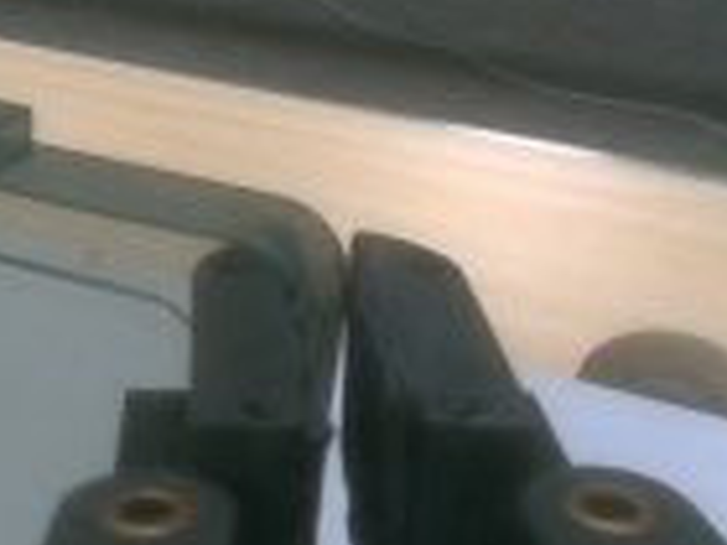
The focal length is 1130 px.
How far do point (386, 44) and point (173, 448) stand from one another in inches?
54.58

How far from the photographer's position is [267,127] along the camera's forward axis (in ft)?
1.195

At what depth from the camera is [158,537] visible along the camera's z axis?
0.219ft

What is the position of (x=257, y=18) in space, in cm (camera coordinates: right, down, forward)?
(-14.2, -33.2, 146.1)

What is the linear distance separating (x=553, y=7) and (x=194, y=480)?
1475mm

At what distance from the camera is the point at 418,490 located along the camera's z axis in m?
0.079

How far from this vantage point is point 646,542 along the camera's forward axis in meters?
0.070

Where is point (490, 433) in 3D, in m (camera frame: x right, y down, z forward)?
(0.008, 0.011, 0.078)

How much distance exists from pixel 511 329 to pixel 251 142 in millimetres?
105

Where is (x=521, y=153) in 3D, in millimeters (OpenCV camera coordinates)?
(47, -37, 357)

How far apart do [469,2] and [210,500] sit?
147.1cm

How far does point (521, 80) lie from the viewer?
4.573 ft

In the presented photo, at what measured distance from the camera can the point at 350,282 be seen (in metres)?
0.108

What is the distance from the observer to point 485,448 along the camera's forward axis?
3.07 inches

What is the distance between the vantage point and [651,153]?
131.3 centimetres

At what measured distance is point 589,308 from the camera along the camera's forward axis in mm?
317
